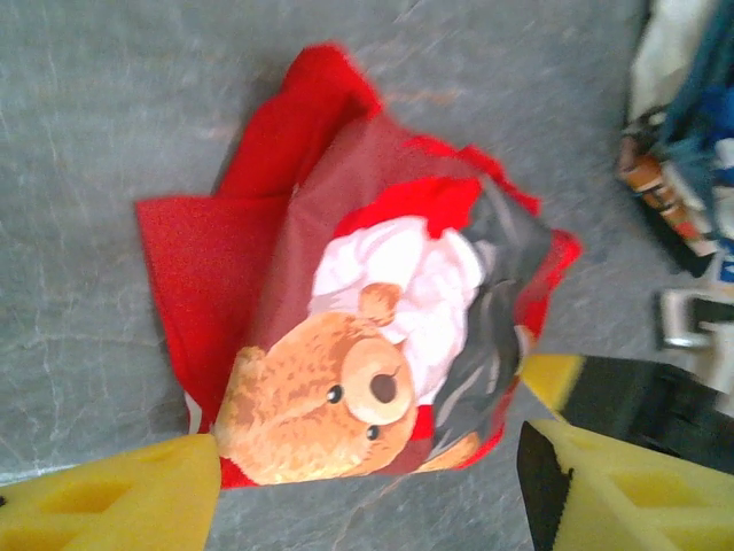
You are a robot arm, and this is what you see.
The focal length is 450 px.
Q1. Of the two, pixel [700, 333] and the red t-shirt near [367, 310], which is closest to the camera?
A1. red t-shirt near [367, 310]

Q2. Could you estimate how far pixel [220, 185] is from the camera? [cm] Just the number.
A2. 22.0

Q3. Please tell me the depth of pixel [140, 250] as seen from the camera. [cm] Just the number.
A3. 20.4

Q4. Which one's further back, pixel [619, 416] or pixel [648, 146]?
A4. pixel [648, 146]

